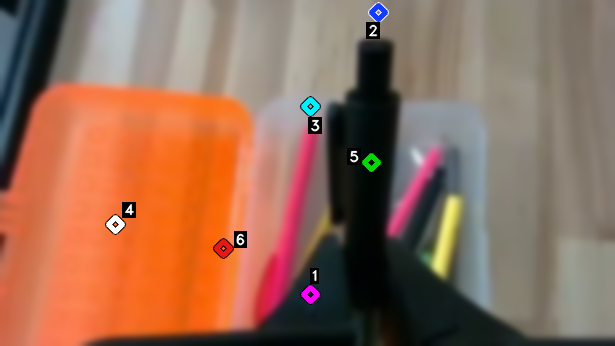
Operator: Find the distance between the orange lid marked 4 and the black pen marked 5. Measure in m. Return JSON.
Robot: {"result_m": 0.230}
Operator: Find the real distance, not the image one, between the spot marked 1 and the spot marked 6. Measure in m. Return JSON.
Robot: {"result_m": 0.192}
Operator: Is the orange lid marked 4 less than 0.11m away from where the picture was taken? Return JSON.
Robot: {"result": false}
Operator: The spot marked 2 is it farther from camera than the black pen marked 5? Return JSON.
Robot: {"result": true}
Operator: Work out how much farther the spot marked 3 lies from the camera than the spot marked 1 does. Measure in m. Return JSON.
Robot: {"result_m": 0.202}
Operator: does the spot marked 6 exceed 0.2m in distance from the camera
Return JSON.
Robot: {"result": true}
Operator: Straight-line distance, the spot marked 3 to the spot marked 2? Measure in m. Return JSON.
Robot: {"result_m": 0.086}
